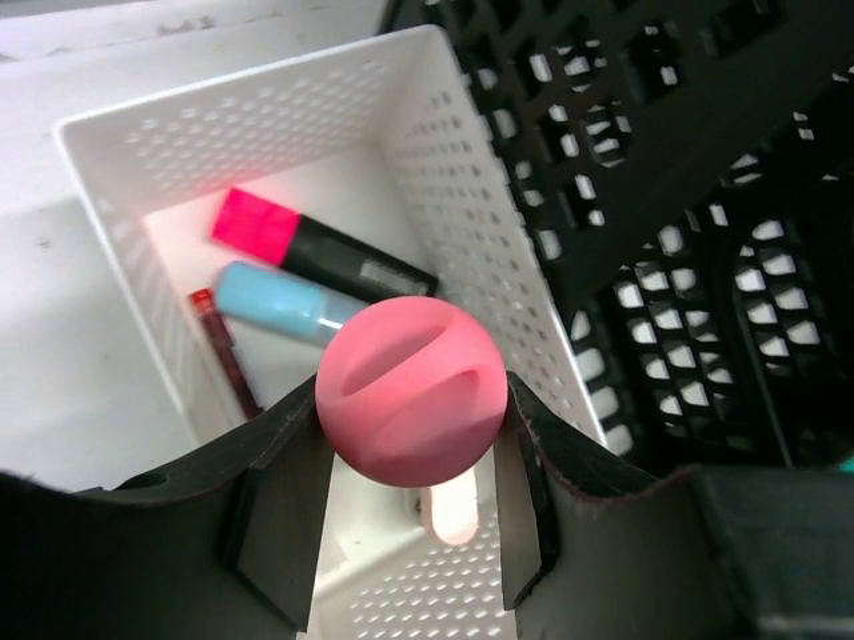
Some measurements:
Prompt: If I'm looking through this camera, how far away is the blue marker at pixel 282,300 (cm)? Reply in plain English.
Response: The estimated depth of the blue marker at pixel 282,300 from the camera is 22.8 cm.

Prompt: What depth would a depth sensor at the camera report for the red pen at pixel 228,347 (cm)? Reply in plain English.
Response: From where the picture was taken, the red pen at pixel 228,347 is about 23.2 cm away.

Prompt: Compare the depth of the open white box at pixel 454,175 and the black file rack at pixel 667,200. Which is farther? Reply in plain English.
Response: In this photo, of the open white box at pixel 454,175 and the black file rack at pixel 667,200, the more distant one is the open white box.

Prompt: Please compute the straight-line distance between the pink ball at pixel 411,390 and the highlighter at pixel 314,246. Use cm. Reply in plain English.
Response: From the pink ball at pixel 411,390 to the highlighter at pixel 314,246 it is 14.5 cm.

